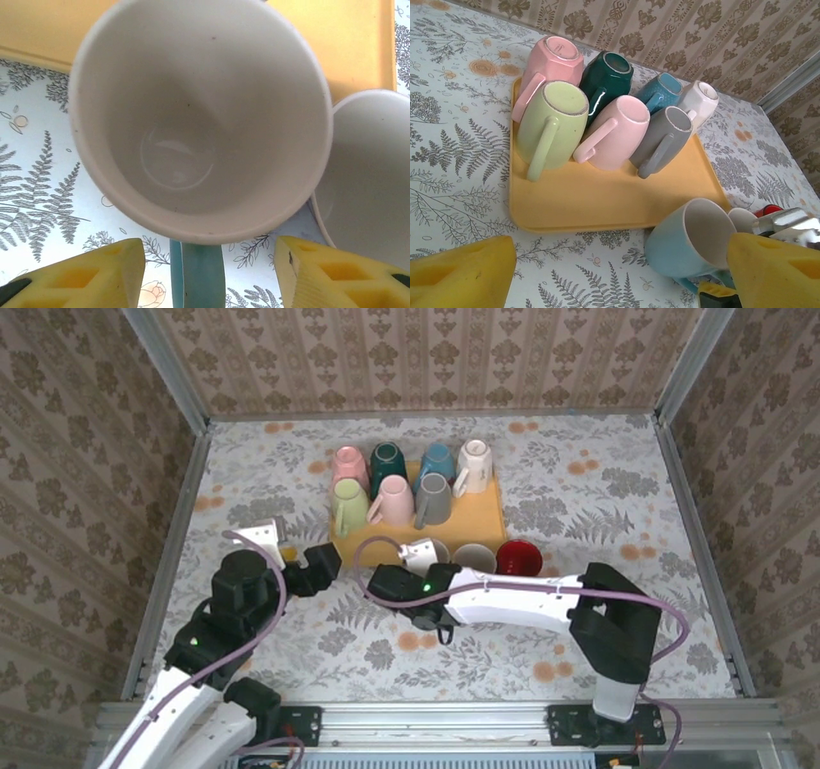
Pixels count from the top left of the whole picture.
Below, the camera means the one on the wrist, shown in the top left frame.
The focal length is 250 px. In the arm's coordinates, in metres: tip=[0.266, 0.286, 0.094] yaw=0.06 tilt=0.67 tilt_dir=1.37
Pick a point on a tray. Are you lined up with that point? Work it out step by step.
Tray: at (346, 38)
Going straight down, the gripper lands at: (210, 249)
Error right in the image ≈ 0.146 m
Error up in the image ≈ 0.162 m
Image right, in the arm's axes = (cos(yaw), sin(yaw)) = (cos(0.06), sin(0.06)) = (0.998, 0.060)
Image up, in the arm's axes = (-sin(yaw), cos(yaw)) = (-0.060, 0.998)
Move = error right × image right + error up × image up = 0.146 × (0.998, 0.060) + 0.162 × (-0.060, 0.998) = (0.136, 0.170) m
Target = tip + move = (0.266, 0.286) + (0.136, 0.170) = (0.402, 0.456) m
Distance to move = √(0.136² + 0.170²) = 0.218 m
Lined up (within 0.02 m)? 0.218 ≥ 0.02, so no
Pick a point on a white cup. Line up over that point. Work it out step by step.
White cup: at (371, 187)
Going straight down, the gripper lands at: (210, 249)
Error right in the image ≈ 0.111 m
Error up in the image ≈ 0.025 m
Image right, in the arm's axes = (cos(yaw), sin(yaw)) = (cos(0.06), sin(0.06)) = (0.998, 0.060)
Image up, in the arm's axes = (-sin(yaw), cos(yaw)) = (-0.060, 0.998)
Move = error right × image right + error up × image up = 0.111 × (0.998, 0.060) + 0.025 × (-0.060, 0.998) = (0.109, 0.032) m
Target = tip + move = (0.266, 0.286) + (0.109, 0.032) = (0.375, 0.318) m
Distance to move = √(0.109² + 0.032²) = 0.114 m
Lined up before the move (within 0.02 m)? 0.114 ≥ 0.02, so no
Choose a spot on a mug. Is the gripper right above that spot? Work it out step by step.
Mug: at (198, 122)
Going straight down, the gripper lands at: (210, 249)
Error right in the image ≈ 0.005 m (measured parallel to the ground, though from here the point appears left of the landing spot)
Error up in the image ≈ 0.066 m
Image right, in the arm's axes = (cos(yaw), sin(yaw)) = (cos(0.06), sin(0.06)) = (0.998, 0.060)
Image up, in the arm's axes = (-sin(yaw), cos(yaw)) = (-0.060, 0.998)
Move = error right × image right + error up × image up = 0.005 × (0.998, 0.060) + 0.066 × (-0.060, 0.998) = (0.001, 0.066) m
Target = tip + move = (0.266, 0.286) + (0.001, 0.066) = (0.267, 0.352) m
Distance to move = √(0.001² + 0.066²) = 0.066 m
Lined up (within 0.02 m)? 0.066 ≥ 0.02, so no
